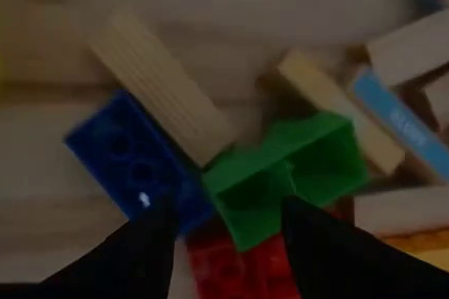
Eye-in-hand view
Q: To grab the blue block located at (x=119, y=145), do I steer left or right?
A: My answer: left.
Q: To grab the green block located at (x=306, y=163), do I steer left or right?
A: My answer: right.
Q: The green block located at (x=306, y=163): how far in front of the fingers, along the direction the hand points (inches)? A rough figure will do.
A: That'd be 2in.
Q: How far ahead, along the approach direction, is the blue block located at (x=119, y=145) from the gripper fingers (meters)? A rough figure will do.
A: 0.04m.
